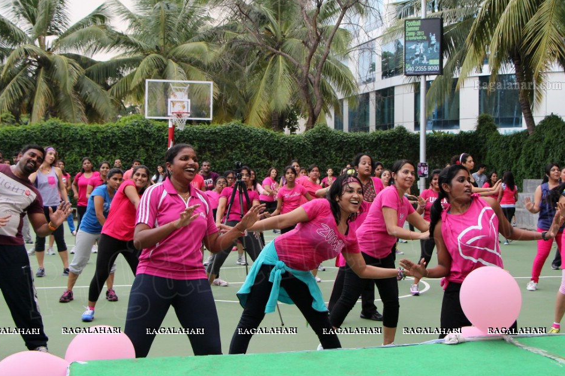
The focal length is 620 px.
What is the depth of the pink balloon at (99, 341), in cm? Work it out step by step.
Endpoints: (64, 355), (134, 351)
Real span ≈ 34.3 cm
Span in pixels = √((134 - 64)² + (355 - 351)²) = 70 px
Depth = focal length × real span / span in pixels = 620 × 34.3 / 70 = 303.8 cm
